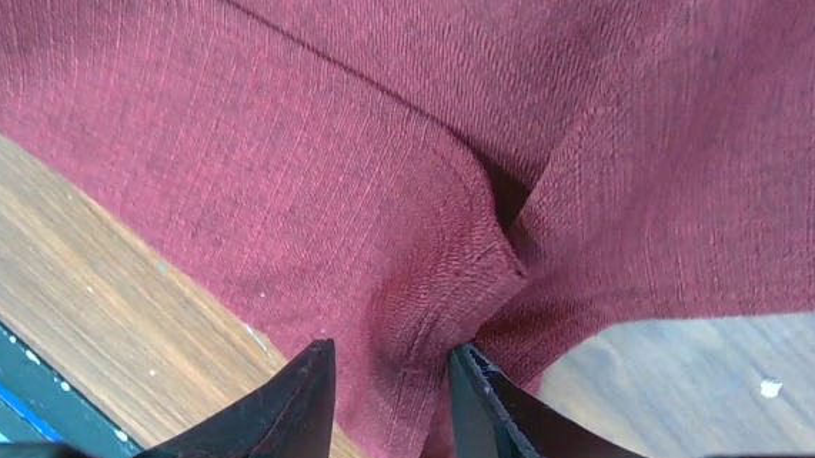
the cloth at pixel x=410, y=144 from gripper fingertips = 55 millimetres.
